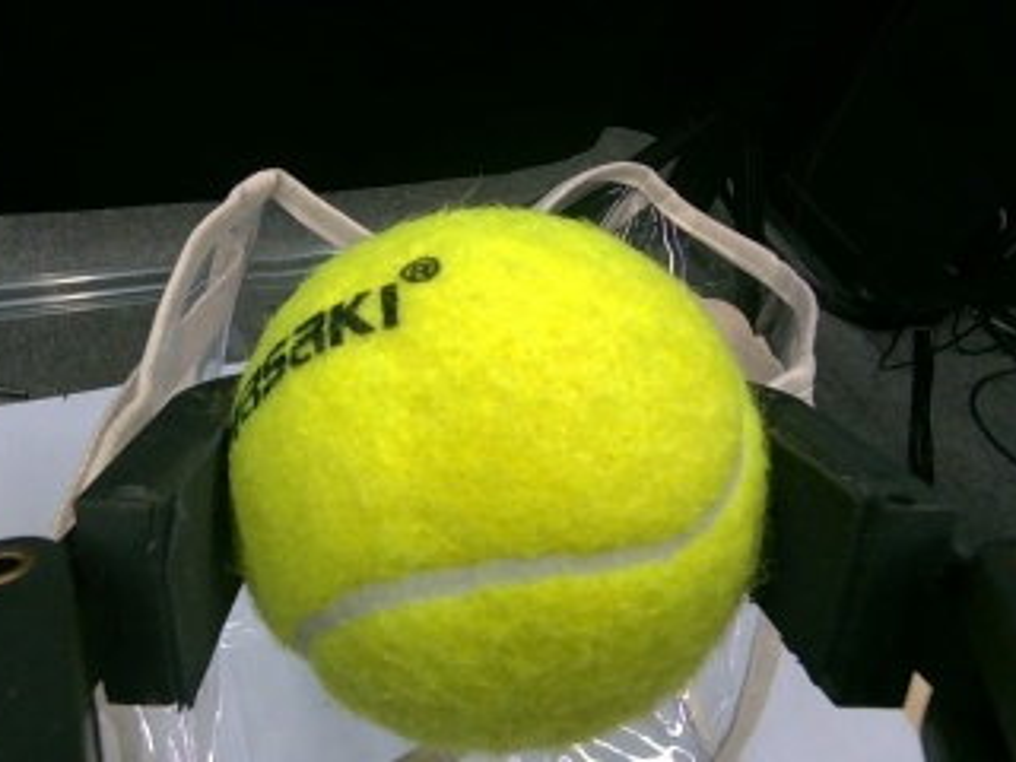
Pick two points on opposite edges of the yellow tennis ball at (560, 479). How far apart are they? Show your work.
True span: about 6.0 cm
Opposite edges: (230, 479), (766, 479)
Span in pixels = 766 - 230 = 536 px
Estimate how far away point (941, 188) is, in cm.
126.4
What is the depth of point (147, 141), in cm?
119.3
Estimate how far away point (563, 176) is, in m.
1.455
